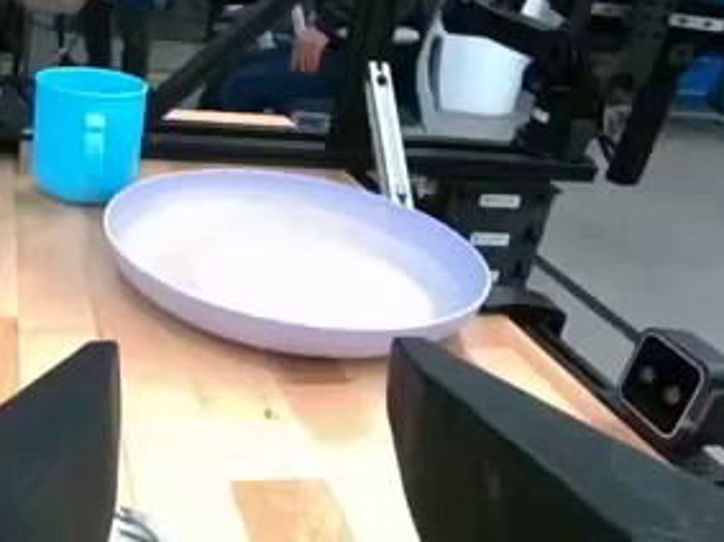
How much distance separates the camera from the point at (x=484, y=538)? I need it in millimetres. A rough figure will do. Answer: ~85 mm
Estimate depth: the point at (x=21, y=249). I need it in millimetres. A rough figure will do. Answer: ~519 mm
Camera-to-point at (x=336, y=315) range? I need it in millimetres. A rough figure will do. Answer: ~532 mm
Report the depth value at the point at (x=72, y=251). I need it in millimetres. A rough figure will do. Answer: ~532 mm
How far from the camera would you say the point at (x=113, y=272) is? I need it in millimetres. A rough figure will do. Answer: ~523 mm
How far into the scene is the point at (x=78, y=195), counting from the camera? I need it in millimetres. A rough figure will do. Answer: ~601 mm
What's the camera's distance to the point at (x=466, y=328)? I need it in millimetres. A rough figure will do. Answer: ~555 mm
